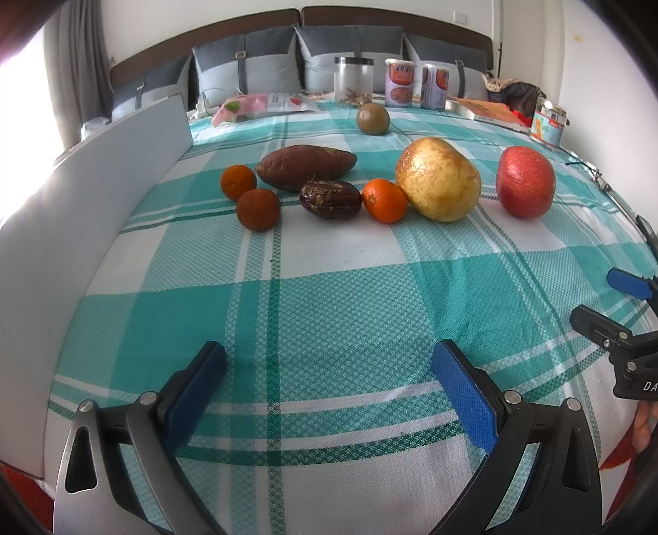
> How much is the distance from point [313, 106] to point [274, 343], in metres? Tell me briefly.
About 0.471 m.
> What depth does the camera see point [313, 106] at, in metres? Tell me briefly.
I'd say 0.423 m.
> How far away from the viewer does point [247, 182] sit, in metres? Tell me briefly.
Point [247, 182] sits about 0.196 m away.
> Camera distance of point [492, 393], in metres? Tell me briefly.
Estimated at 0.065 m.
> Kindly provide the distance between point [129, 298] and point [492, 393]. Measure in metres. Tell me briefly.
Just about 0.207 m.
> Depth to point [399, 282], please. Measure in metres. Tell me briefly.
Point [399, 282] sits about 0.139 m away.
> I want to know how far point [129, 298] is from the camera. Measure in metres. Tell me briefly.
The depth is 0.137 m.
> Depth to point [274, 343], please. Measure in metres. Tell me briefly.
The depth is 0.118 m.
